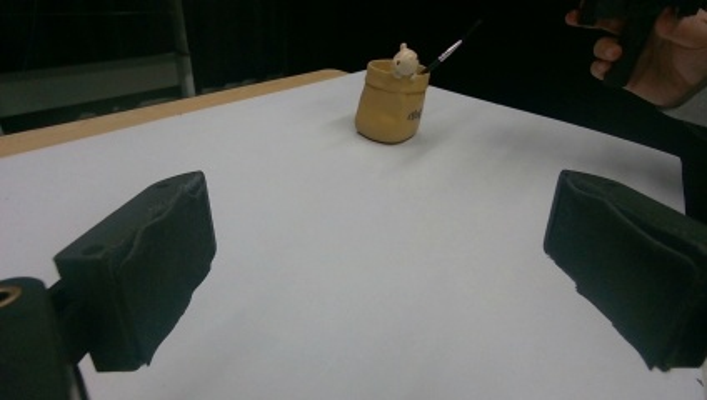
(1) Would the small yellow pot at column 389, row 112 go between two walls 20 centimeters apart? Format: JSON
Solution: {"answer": true}
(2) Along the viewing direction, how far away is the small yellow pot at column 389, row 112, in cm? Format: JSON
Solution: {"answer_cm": 39.7}
